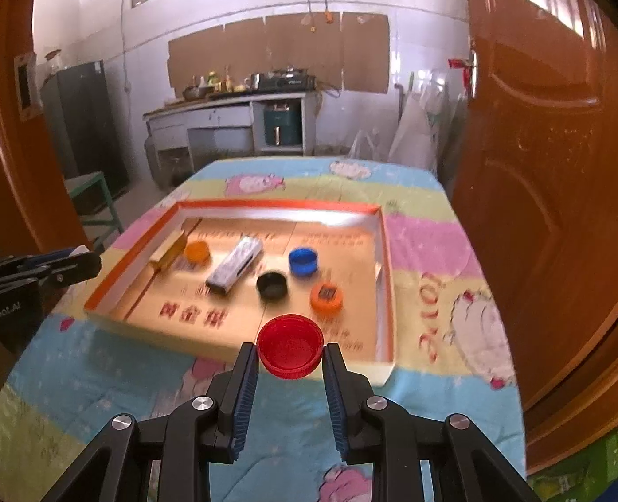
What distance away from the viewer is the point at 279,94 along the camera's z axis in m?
1.406

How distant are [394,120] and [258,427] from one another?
2066mm

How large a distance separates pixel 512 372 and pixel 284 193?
414 mm

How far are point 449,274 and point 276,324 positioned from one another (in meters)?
0.246

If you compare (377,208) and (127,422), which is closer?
(127,422)

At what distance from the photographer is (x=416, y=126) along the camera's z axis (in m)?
1.219

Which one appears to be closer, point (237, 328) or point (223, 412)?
point (223, 412)

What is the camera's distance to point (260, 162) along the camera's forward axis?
60.9 cm

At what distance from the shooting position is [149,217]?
41.6cm

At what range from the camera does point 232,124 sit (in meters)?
1.585

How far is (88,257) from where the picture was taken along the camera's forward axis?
14.2cm

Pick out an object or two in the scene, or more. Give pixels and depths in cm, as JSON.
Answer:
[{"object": "cartoon-print cloth", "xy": [439, 294], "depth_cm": 26.4}, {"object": "red bottle cap", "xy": [290, 345], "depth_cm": 12.2}]

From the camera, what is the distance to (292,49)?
1642mm

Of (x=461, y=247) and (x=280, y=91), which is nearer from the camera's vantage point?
(x=461, y=247)

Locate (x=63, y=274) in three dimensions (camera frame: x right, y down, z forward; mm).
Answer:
(-153, 10, 120)

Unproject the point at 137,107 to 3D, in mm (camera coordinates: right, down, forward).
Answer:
(-1631, -1468, 2033)

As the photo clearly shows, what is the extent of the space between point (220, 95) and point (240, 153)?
549 mm

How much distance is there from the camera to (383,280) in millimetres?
261
